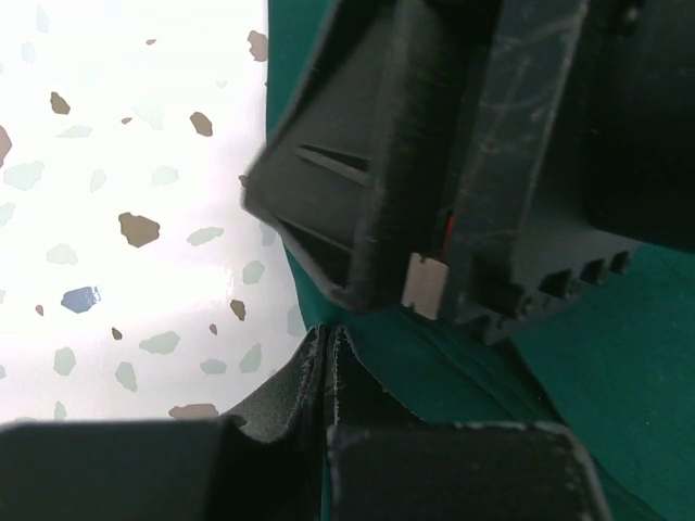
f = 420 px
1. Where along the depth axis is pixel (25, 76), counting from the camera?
Roughly 19.7 cm from the viewpoint.
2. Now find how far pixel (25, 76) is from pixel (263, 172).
15.7 cm or so.
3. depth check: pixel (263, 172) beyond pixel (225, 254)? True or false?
False.
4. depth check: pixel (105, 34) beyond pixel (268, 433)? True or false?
True.
